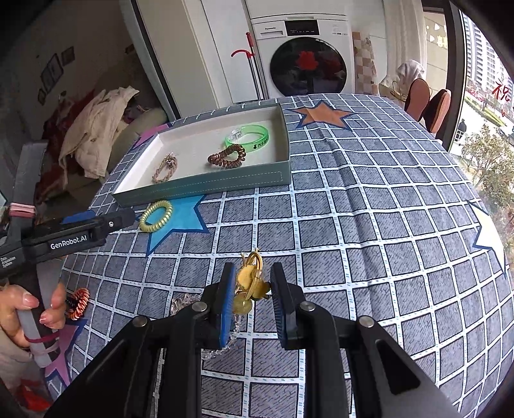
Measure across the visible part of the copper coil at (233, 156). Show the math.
Physical span ≈ 4.6 cm
Endpoints: (216, 165), (245, 150)
Span in pixels = √((245 − 216)² + (165 − 150)²) = 33 px
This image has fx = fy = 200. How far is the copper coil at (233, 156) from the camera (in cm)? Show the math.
Distance = focal length × physical span ÷ span in pixels = 200 × 4.6 ÷ 33 = 27.9 cm
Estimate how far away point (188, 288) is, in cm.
18.2
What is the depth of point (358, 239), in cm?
17.6
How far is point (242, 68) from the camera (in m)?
1.03
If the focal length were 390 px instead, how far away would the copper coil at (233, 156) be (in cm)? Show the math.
Distance = focal length × physical span ÷ span in pixels = 390 × 4.6 ÷ 33 = 54.4 cm
